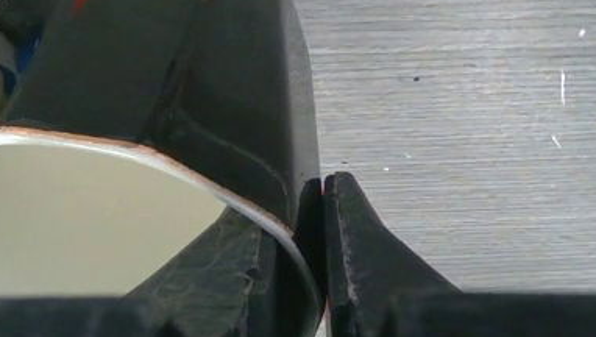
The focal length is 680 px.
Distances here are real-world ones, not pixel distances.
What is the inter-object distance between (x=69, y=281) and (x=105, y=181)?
2.2cm

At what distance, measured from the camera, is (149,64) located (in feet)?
0.349

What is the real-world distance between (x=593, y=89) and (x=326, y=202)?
0.216 metres

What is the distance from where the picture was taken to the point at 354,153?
1.002ft

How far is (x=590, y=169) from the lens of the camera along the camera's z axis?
0.310 m

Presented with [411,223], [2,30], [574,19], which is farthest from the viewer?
[411,223]

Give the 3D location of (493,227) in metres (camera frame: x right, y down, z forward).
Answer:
(0.093, 0.027, 0.323)

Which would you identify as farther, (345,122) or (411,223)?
(411,223)

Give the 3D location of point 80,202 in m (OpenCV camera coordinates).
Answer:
(-0.044, 0.007, 0.139)

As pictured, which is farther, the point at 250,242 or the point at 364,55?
the point at 364,55

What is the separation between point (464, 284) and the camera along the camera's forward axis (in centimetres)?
33.7

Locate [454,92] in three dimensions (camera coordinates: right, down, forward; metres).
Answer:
(0.069, -0.033, 0.293)

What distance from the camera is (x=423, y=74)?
0.948 ft

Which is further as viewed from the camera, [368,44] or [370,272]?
[368,44]

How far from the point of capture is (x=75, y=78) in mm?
101

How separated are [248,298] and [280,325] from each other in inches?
1.10

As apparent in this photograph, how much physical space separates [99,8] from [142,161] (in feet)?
0.130

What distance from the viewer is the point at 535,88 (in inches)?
11.50

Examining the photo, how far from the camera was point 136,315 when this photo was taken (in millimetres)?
37

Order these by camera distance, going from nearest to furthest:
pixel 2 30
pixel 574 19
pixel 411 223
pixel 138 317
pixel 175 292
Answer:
1. pixel 138 317
2. pixel 175 292
3. pixel 2 30
4. pixel 574 19
5. pixel 411 223

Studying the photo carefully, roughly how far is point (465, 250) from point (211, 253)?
0.251 meters

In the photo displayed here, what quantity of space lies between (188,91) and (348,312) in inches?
1.84

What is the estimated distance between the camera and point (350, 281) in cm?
8.6
